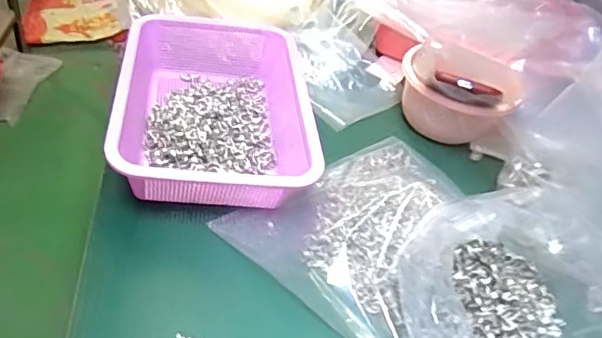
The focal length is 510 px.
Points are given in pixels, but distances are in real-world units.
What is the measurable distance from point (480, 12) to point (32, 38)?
165.8cm

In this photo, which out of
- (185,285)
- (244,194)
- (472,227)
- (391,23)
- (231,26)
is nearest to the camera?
(472,227)

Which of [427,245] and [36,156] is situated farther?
[36,156]

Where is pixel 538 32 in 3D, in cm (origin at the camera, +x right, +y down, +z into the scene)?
(32.7, -19.6, 76.9)

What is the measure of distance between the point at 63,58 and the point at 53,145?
17.06 inches

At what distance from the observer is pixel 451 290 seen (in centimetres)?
50.6

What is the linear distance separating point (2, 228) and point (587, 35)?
1367 mm

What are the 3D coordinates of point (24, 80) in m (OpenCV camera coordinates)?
(-0.977, -0.311, 1.653)

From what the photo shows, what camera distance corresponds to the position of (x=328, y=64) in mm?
784

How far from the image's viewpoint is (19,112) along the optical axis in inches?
58.17

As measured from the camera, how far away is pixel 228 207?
0.569 m

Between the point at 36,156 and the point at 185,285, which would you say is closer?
the point at 185,285

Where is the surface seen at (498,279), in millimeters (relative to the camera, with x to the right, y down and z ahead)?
(178, 100, 528)

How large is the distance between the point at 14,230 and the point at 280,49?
1026 millimetres

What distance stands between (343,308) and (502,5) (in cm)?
53.2

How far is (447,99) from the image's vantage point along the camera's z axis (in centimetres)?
66.7

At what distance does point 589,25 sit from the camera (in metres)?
0.810

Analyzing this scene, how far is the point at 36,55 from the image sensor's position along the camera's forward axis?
5.575 feet

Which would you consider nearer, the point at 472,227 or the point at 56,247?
the point at 472,227

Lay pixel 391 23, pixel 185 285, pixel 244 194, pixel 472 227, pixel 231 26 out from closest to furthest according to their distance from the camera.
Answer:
1. pixel 472 227
2. pixel 185 285
3. pixel 244 194
4. pixel 231 26
5. pixel 391 23

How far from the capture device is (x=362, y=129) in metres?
0.735

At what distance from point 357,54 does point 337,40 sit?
0.122 feet

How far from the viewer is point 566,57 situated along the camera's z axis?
2.472 ft
